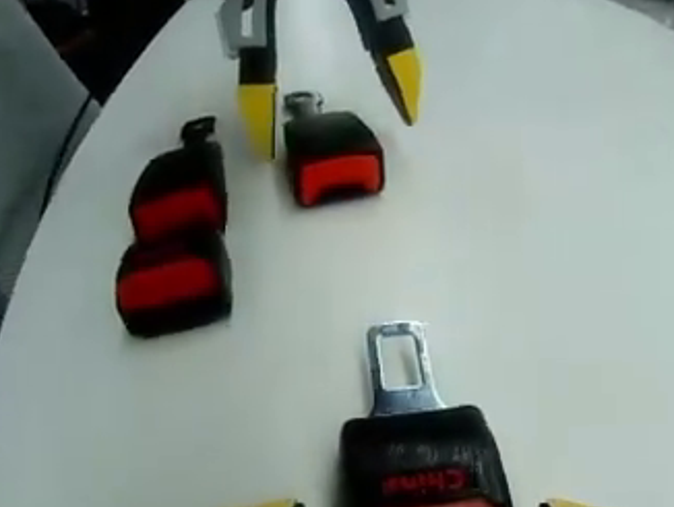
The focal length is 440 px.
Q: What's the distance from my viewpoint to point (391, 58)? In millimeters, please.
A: From the viewpoint of this photo, point (391, 58) is 253 mm away.
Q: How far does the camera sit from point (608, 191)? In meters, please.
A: Point (608, 191) has a depth from the camera of 0.259 m.
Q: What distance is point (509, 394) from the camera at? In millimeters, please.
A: From the viewpoint of this photo, point (509, 394) is 156 mm away.
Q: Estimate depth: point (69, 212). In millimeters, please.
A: Point (69, 212) lies at roughly 278 mm from the camera.
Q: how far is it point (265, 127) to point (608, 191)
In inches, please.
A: Point (265, 127) and point (608, 191) are 9.0 in apart.
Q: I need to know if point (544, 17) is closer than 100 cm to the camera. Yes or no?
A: yes
